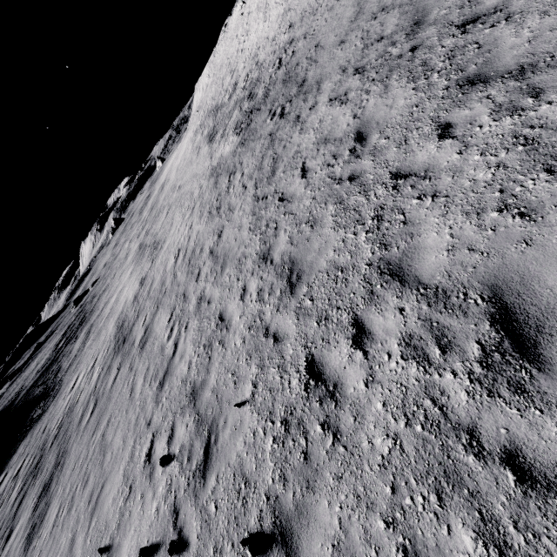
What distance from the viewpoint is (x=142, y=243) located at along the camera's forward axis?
31.8m

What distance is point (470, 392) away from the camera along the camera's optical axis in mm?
3102

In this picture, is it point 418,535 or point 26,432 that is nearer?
point 418,535

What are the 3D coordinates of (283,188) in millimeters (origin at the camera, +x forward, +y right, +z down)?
(9172, 158, -2967)

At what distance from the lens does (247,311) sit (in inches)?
287

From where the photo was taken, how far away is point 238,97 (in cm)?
2448

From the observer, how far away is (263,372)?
5734 millimetres

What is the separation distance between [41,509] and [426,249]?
711 inches

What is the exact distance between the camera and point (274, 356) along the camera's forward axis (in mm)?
5707

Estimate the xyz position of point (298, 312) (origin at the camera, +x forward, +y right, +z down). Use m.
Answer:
(5.80, 0.41, 0.72)

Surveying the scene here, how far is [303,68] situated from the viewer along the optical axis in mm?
13992

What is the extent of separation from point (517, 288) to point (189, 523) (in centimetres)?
667

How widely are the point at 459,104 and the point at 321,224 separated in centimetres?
341

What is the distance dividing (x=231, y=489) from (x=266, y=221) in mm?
6866

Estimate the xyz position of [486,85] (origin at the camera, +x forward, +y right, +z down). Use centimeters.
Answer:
(497, 372, -344)

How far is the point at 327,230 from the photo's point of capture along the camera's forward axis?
6.38 metres

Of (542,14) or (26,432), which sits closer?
(542,14)

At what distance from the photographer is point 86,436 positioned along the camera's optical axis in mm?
12305

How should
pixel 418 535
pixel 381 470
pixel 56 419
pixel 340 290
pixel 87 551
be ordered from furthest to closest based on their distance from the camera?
pixel 56 419
pixel 87 551
pixel 340 290
pixel 381 470
pixel 418 535

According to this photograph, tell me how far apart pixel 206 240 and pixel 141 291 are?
8.63 m

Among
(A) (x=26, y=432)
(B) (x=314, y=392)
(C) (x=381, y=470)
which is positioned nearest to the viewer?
(C) (x=381, y=470)

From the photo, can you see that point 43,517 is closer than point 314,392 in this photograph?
No

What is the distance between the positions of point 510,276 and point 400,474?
2.67m
